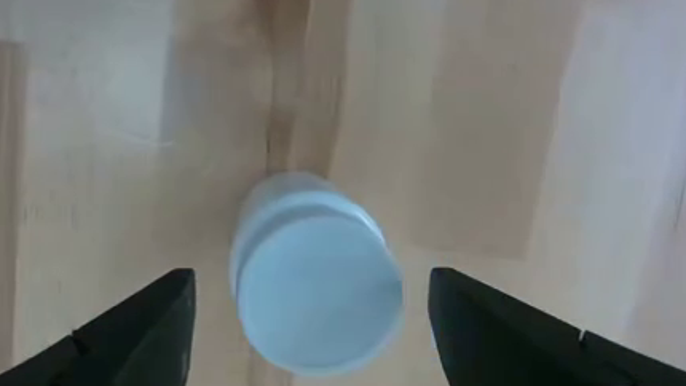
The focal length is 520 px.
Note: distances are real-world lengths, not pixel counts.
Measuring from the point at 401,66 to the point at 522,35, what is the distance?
0.041 metres

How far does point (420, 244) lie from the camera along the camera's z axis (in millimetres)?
185

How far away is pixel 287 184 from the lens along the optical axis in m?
0.160

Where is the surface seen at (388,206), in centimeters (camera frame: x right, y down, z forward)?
(1.5, 0.5, 18.1)

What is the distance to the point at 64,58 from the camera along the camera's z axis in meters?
0.157

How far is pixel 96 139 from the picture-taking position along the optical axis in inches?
6.36

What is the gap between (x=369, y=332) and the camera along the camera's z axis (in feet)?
0.358

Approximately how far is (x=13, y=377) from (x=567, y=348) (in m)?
0.072

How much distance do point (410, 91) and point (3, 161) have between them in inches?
5.37

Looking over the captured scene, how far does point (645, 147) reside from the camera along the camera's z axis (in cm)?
19.3

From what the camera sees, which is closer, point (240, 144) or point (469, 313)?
point (469, 313)

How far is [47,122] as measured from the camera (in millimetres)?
158

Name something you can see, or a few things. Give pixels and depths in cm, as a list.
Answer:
- pill bottle (313, 292): 10.7 cm

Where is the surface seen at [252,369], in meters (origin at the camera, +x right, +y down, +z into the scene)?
(-0.032, 0.063, 0.181)

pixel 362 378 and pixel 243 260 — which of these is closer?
pixel 243 260

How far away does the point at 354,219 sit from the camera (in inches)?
4.31

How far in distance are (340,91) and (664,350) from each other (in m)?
0.154

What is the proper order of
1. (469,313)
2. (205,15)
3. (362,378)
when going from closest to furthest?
(469,313) < (205,15) < (362,378)
